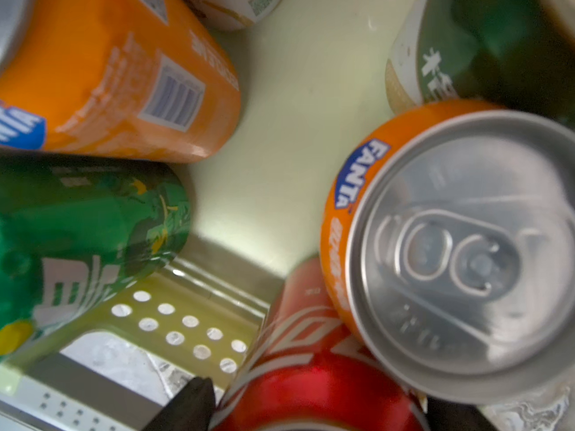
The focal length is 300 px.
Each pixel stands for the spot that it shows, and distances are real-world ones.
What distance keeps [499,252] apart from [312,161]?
0.402ft

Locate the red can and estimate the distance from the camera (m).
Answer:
(305, 372), 0.076 m

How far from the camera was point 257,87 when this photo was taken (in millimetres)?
170

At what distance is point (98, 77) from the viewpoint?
0.07m

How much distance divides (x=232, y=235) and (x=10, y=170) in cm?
10.3

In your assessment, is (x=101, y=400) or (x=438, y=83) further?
(x=101, y=400)

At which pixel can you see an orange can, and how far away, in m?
[481, 252], 0.057 m

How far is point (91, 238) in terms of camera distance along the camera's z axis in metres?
0.11

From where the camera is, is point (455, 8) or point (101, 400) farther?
point (101, 400)

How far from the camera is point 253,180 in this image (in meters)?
0.18

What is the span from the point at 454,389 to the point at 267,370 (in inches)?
1.81

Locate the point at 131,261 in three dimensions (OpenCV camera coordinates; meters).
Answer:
(-0.063, 0.018, 0.132)

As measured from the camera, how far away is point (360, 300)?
0.06m

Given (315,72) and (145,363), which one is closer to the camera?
(315,72)

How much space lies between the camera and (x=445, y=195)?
0.186 ft

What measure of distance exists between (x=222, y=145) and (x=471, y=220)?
133mm

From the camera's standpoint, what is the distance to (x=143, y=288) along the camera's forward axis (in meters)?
0.18

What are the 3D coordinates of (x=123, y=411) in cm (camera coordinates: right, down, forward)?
(-5.9, 6.7, 11.6)

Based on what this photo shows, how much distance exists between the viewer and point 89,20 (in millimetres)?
69
